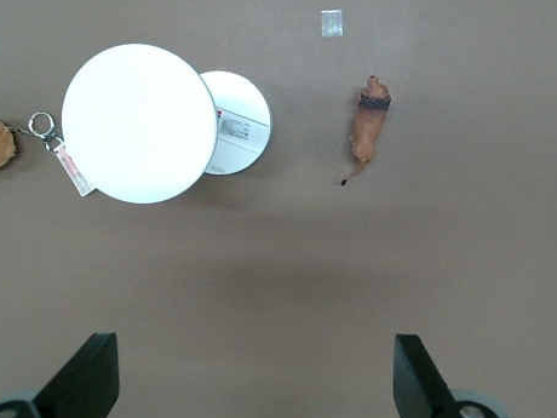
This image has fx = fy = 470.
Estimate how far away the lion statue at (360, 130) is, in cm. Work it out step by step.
Physical span ≈ 3.2 cm
Endpoints: (350, 127), (378, 136)
Span in pixels = √((378 - 350)² + (136 - 127)²) = 29 px
Depth = focal length × physical span / span in pixels = 470 × 3.2 / 29 = 51.9 cm
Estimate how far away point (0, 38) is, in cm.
55.9
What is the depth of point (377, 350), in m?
0.59
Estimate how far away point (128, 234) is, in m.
0.59
